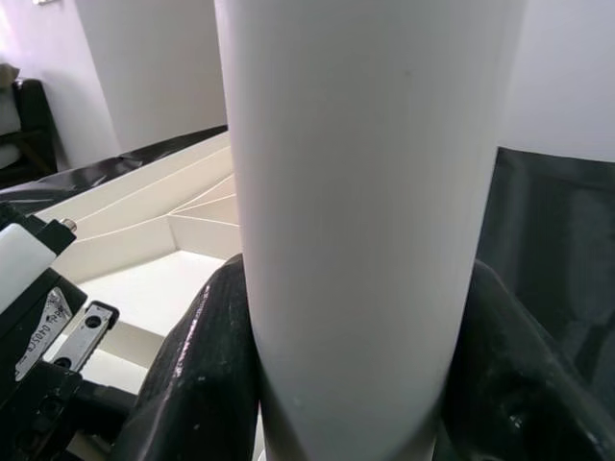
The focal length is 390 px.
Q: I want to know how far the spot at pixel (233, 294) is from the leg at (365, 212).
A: Roughly 2.9 centimeters.
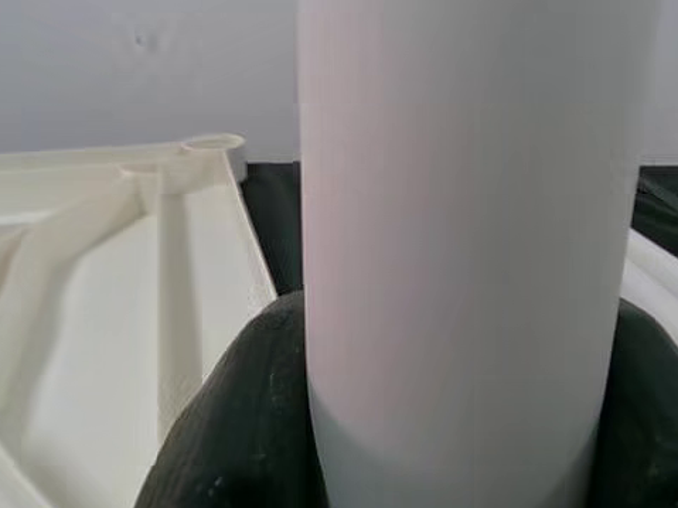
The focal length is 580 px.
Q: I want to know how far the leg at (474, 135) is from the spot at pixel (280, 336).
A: Roughly 3.5 centimeters.
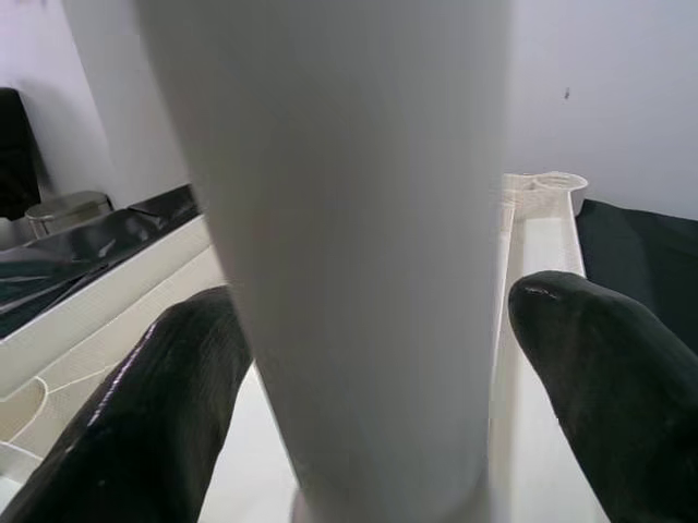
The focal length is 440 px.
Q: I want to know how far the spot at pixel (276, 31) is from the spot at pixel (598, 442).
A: Roughly 7.5 centimeters.
